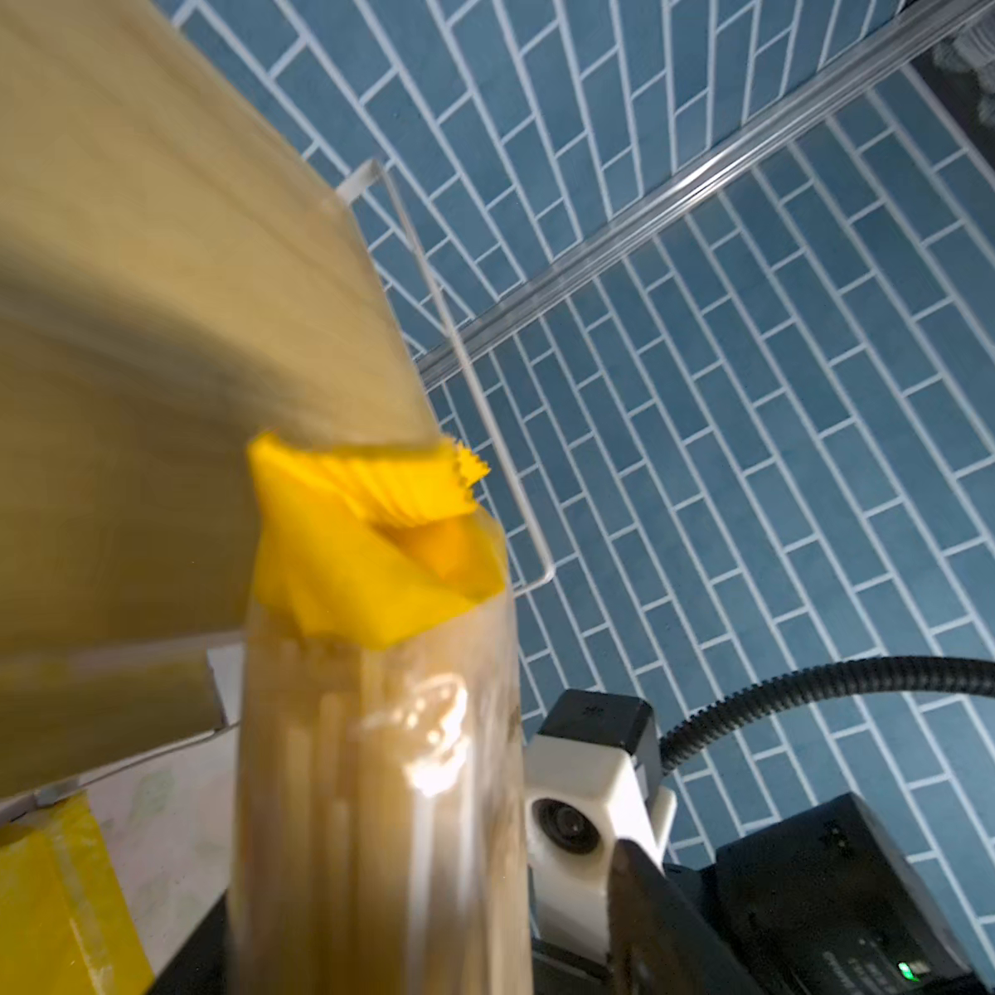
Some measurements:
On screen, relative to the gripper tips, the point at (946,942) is lower.
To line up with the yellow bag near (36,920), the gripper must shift left.
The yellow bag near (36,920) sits 31 cm from the camera.
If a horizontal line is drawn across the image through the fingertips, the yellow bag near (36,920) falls below it.
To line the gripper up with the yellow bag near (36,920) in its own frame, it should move 23 cm to the left and 24 cm down.
